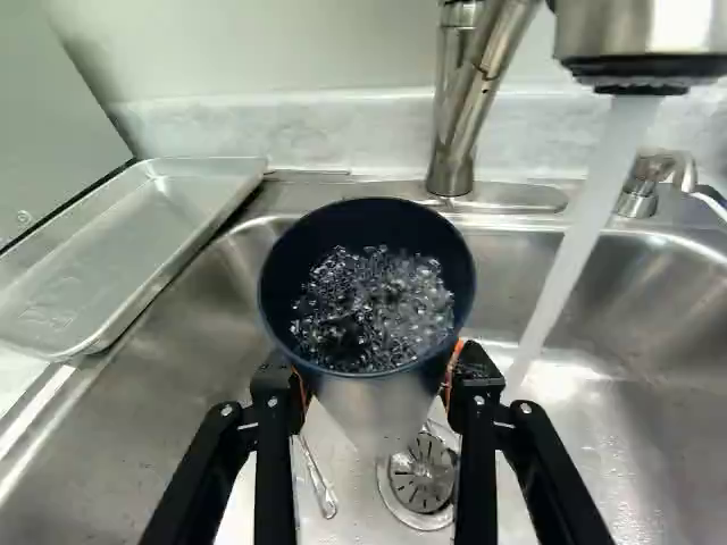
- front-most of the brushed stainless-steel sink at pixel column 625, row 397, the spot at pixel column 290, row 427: The spot at pixel column 290, row 427
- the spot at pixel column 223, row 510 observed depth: 0.104 m
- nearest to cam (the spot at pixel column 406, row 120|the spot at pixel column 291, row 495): The spot at pixel column 291, row 495
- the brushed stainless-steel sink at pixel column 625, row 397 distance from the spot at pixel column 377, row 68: 0.517 m
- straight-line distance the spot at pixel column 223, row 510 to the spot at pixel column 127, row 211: 0.442 m
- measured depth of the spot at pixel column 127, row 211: 0.379 m
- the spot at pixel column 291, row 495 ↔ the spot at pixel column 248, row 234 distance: 0.310 m
